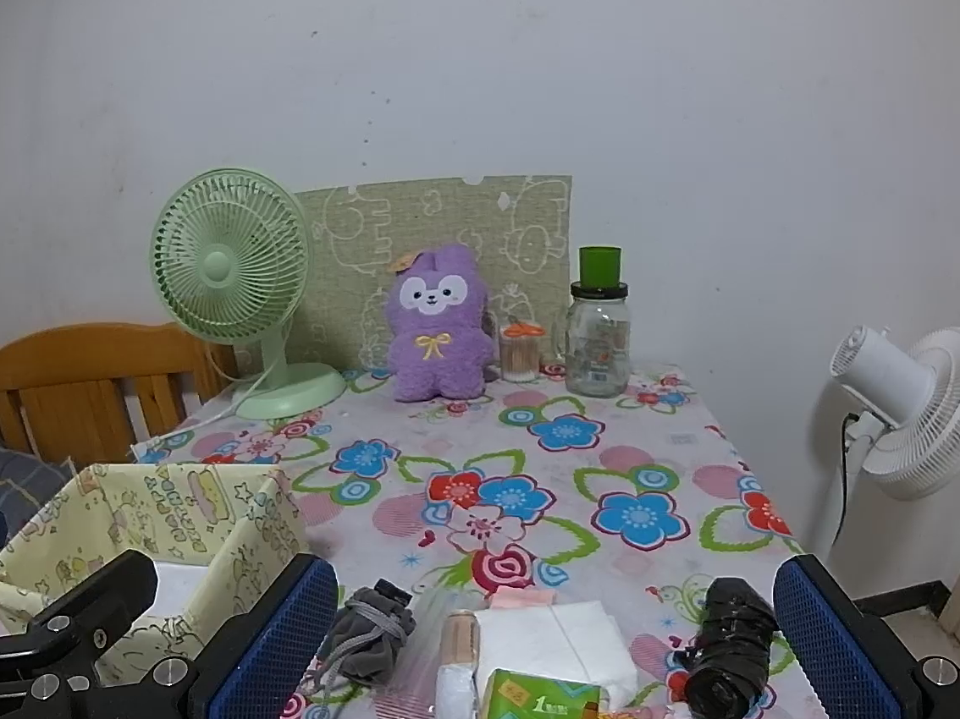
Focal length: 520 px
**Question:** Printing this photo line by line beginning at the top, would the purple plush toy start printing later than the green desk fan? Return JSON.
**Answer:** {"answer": "yes"}

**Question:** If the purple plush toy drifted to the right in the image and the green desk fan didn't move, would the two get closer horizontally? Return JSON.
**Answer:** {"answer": "no"}

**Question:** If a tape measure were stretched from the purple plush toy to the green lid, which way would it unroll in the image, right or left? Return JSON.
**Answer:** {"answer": "right"}

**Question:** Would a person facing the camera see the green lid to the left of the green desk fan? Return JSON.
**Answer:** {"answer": "yes"}

